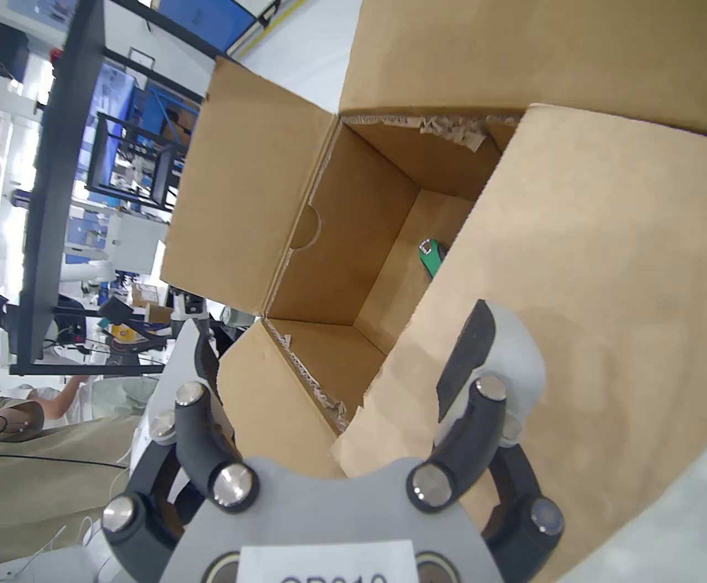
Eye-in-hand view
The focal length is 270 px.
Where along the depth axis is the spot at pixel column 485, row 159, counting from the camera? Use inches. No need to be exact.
Roughly 7 in.

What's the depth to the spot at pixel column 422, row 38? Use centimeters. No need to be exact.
Roughly 16 cm.

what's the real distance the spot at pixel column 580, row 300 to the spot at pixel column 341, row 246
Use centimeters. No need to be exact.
Roughly 25 cm.

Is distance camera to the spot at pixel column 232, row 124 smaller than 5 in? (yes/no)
No.

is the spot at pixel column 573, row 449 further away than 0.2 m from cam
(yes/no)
No.

